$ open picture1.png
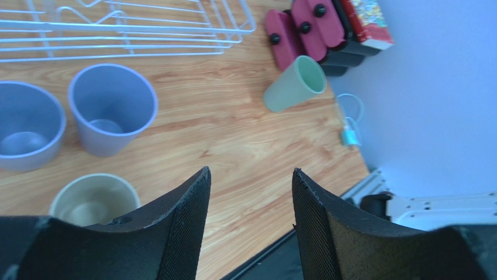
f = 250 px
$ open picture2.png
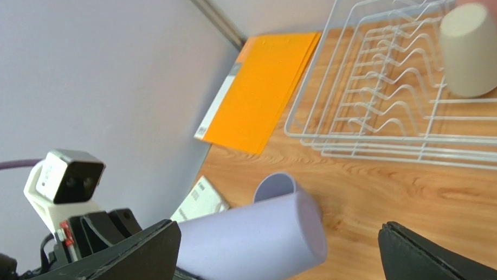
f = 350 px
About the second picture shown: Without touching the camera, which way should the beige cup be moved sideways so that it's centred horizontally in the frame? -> left
